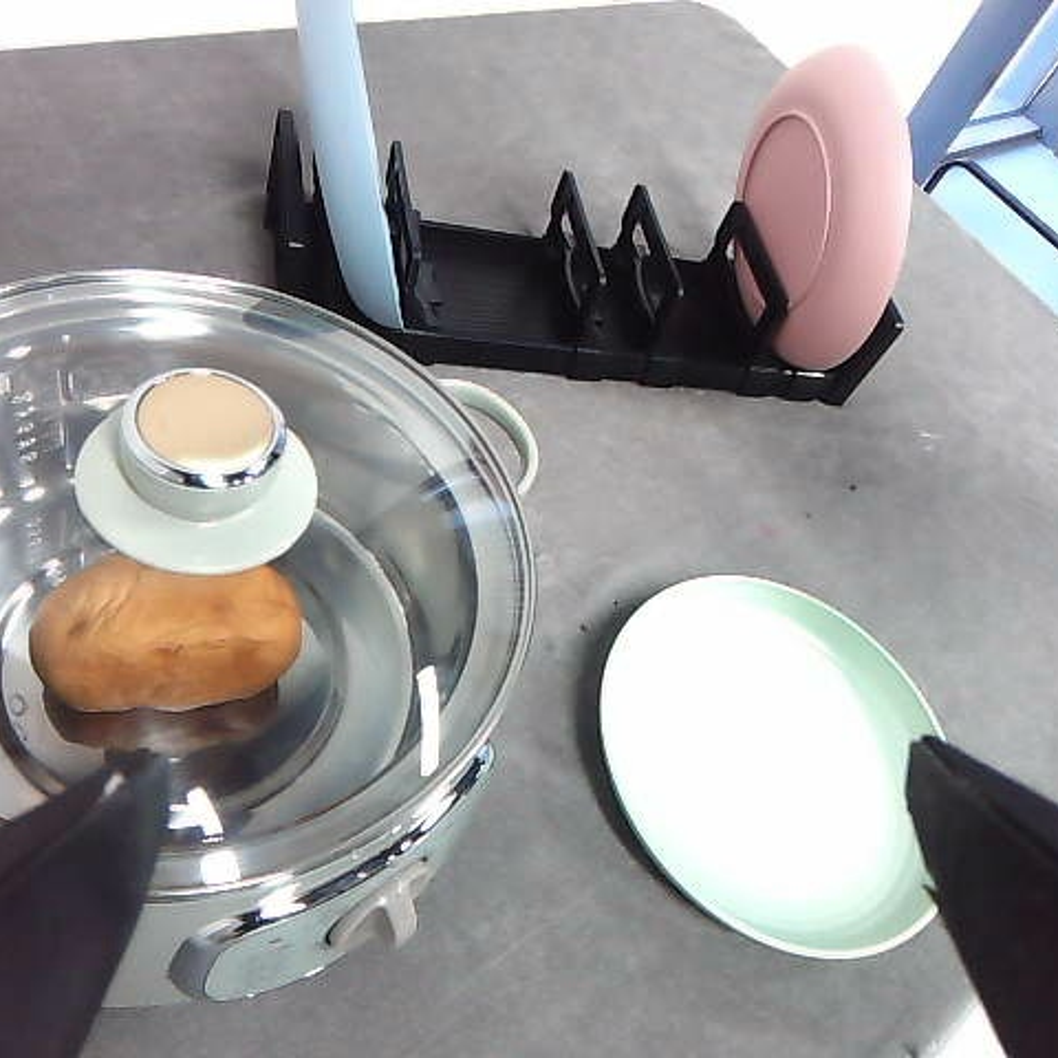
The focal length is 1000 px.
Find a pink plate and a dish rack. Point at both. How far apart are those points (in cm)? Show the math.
Pink plate: pixel (825, 170), depth ≈ 59.1 cm
Dish rack: pixel (556, 303), depth ≈ 68.3 cm
Gap in the image plane ≈ 16.8 cm
Depth gap = 68.3 - 59.1 = 9.2 cm
Total distance = sqrt(gap in the image plane^2 + depth gap^2) = sqrt(16.8^2 + 9.2^2) = 19.2 cm
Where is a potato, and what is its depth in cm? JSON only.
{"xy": [131, 633], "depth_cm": 35.3}
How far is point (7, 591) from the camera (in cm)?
40.5
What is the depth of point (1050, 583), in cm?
69.3
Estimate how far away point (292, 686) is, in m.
0.43
